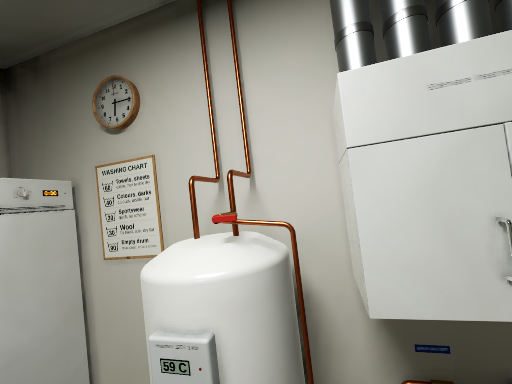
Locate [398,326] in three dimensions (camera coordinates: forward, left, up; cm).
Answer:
(96.8, -58.4, -55.1)

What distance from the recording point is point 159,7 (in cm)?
129.6

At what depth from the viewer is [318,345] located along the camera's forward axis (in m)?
1.055

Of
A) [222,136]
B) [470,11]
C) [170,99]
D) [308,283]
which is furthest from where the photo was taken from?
[170,99]

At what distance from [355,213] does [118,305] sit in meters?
1.411

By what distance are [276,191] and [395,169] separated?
1.817 ft

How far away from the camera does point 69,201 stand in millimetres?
1388

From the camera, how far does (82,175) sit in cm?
144.5

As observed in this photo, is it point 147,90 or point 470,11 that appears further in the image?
point 147,90

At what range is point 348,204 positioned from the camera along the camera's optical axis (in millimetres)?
835

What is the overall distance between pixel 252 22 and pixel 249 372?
1401mm

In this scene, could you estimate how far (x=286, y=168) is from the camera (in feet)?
3.603

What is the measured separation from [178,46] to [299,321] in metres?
1.511

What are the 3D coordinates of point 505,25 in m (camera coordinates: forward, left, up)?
(0.716, -0.756, 0.505)

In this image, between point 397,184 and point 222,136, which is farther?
point 222,136

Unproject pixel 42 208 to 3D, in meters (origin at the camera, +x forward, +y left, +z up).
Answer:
(1.249, 1.128, -0.087)

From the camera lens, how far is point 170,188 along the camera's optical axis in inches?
50.05

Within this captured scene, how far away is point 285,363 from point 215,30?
1448mm

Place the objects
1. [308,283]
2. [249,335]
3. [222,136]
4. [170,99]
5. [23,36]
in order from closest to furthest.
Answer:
[249,335], [308,283], [222,136], [170,99], [23,36]

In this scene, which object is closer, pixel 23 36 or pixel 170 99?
pixel 170 99

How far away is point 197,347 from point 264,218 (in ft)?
2.070

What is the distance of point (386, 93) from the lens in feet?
2.107

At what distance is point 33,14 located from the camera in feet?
4.107
